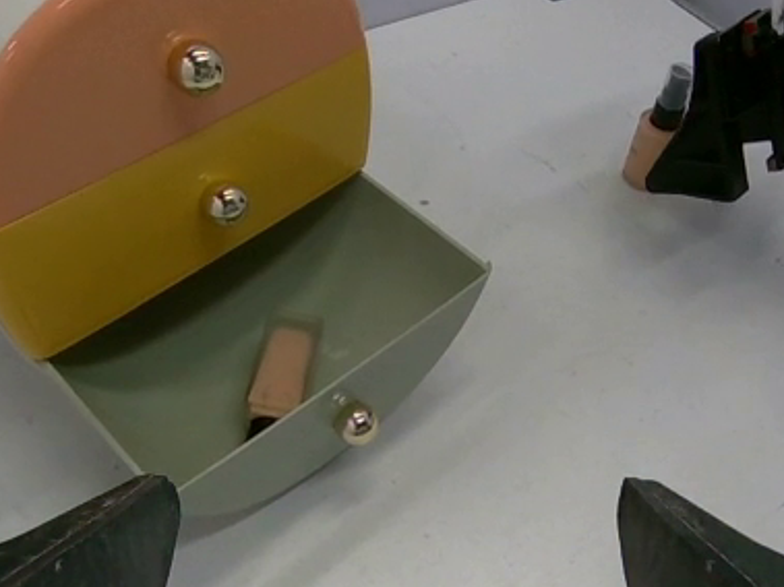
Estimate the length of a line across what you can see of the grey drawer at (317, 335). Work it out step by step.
Real span ≈ 21.5 cm
Opposite edges: (120, 454), (464, 248)
Span in the image = √((464 − 120)² + (454 − 248)²) = 401 px
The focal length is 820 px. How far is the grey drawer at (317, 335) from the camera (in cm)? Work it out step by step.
Depth = focal length × real span / span in the image = 820 × 21.5 / 401 = 44.0 cm
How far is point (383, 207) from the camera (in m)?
0.480
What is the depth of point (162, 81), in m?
0.330
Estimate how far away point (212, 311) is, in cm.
49.7
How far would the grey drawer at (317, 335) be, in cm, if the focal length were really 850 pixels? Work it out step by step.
Depth = focal length × real span / span in the image = 850 × 21.5 / 401 = 45.6 cm
